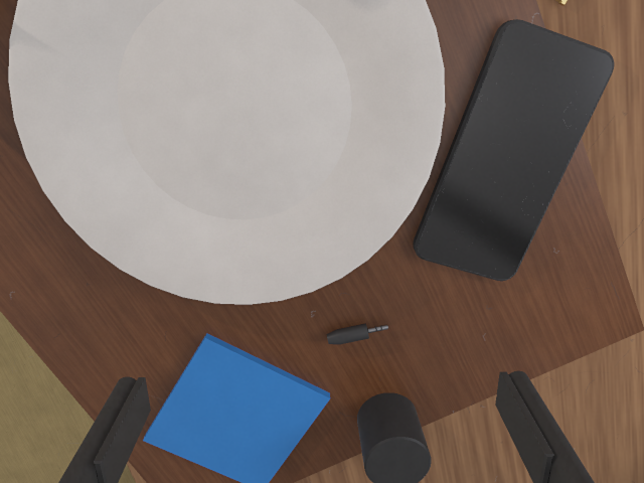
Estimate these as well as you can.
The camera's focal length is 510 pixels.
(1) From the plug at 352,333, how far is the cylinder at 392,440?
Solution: The distance is about 71 millimetres.
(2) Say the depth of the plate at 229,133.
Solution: Somewhere near 294 millimetres.
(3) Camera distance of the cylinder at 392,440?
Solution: About 323 millimetres.
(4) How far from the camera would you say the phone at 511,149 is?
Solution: Estimated at 300 millimetres.
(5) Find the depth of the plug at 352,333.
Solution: I'd say 338 millimetres.
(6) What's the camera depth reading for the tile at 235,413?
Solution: It's about 360 millimetres away.
